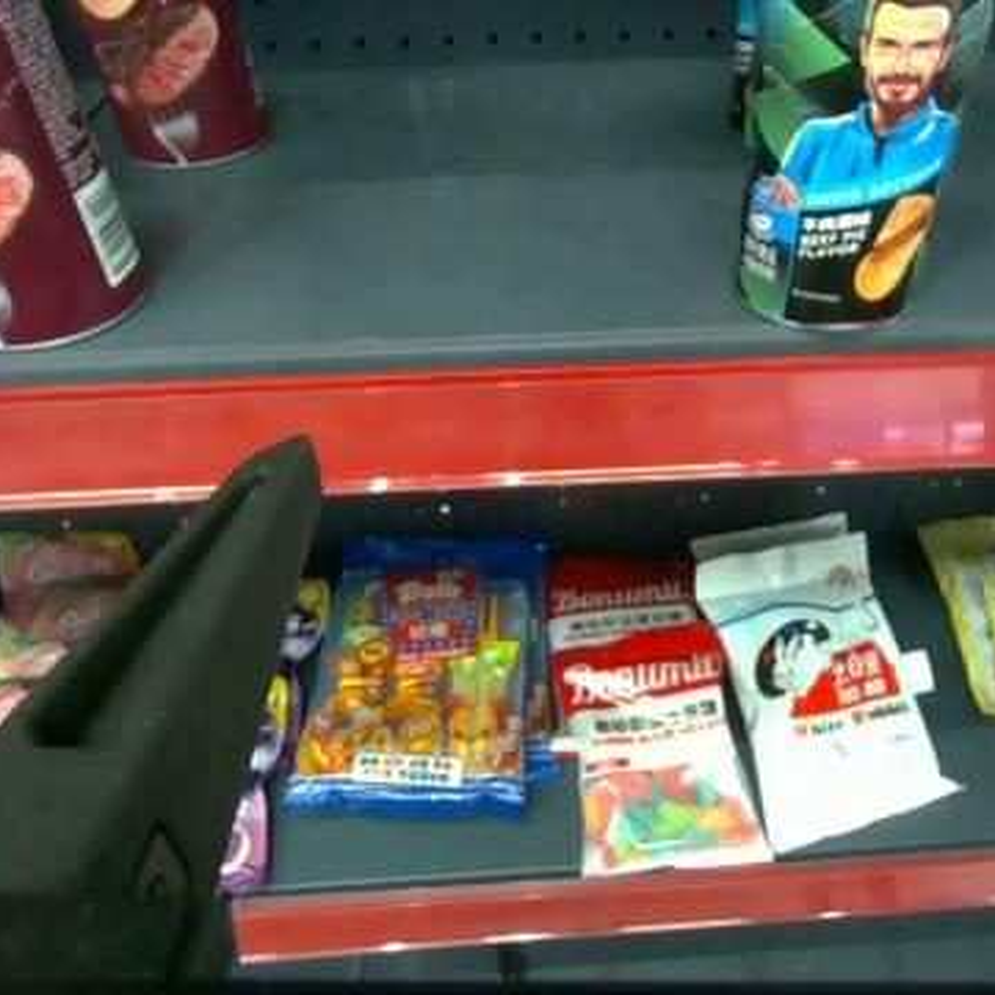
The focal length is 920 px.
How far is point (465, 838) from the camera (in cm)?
59.6
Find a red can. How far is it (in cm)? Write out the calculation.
Location: (169, 42)
Edge pixels: (108, 91), (247, 54)
Apparent size = √((247 − 108)² + (91 − 54)²) = 144 px
Physical size ≈ 6.1 cm
Distance = focal length × physical size ÷ apparent size = 920 × 6.1 ÷ 144 = 39.0 cm
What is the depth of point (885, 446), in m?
0.312
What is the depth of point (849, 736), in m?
0.626
